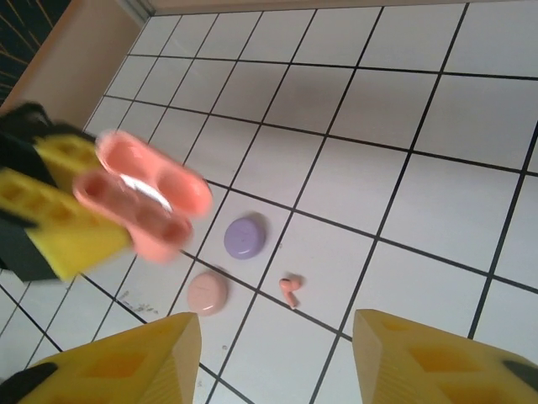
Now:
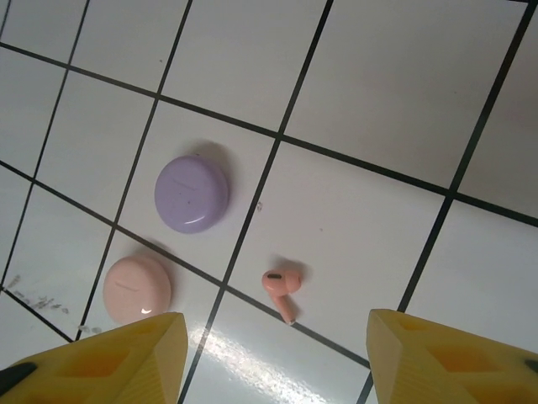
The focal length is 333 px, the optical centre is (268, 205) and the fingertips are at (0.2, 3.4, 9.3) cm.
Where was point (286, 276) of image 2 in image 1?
[292, 280]
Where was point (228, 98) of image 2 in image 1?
[267, 190]
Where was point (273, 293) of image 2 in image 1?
[285, 289]
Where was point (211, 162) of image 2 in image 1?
[256, 222]
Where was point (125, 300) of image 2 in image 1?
[201, 296]
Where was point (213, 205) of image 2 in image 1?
[256, 243]
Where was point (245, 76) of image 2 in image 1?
[277, 179]
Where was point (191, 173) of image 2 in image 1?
[245, 226]
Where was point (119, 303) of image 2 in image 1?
[197, 298]
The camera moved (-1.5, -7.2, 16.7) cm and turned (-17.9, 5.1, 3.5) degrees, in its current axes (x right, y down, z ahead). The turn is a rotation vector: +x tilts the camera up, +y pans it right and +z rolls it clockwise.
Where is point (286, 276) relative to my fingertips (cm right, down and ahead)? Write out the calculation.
Match in image 1: (292, 280)
Lens distortion: small
With the camera's turn undone = (292, 280) rotated by (17.9, -5.1, -3.5) degrees = (263, 174)
Shift in y = 174 - 276 = -102 px
Pixels from centre = 174 - 205 = -31 px
Depth = (focal length * move down - pixels from centre * move ahead) / shift = (333 * (-7.2) - (-31) * 16.7) / (-102) = (-2397.6 - (-517.7)) / (-102) = -1879.9 / (-102) = 18.4 cm
Right of the camera = (x - centre x) * depth / focal length = (286 - 268) * 18.4 / 333 = 1.0 cm
Down from the camera = (y - centre y) * depth / focal length = (276 - 205) * 18.4 / 333 = 3.9 cm
Offset = (right, down, depth) - fingertips = (1.0, 3.9, 18.4) - (0.2, 3.4, 9.3) = (0.8, 0.5, 9.1) cm
Is that point where the fingertips would close? no
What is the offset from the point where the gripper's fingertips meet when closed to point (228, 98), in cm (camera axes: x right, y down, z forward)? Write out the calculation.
Match in image 1: (267, 190)
Lens distortion: small, but there's too little parallax to triangulate reliably
Estimated depth ~ 21.6 cm
Right of the camera = (x - centre x) * depth / focal length = (228 - 268) * 21.6 / 333 = -2.6 cm
Down from the camera = (y - centre y) * depth / focal length = (98 - 205) * 21.6 / 333 = -6.9 cm
Offset = (right, down, depth) - fingertips = (-2.6, -6.9, 21.6) - (0.2, 3.4, 9.3) = (-2.8, -10.3, 12.3) cm
Is that point where the fingertips would close? no
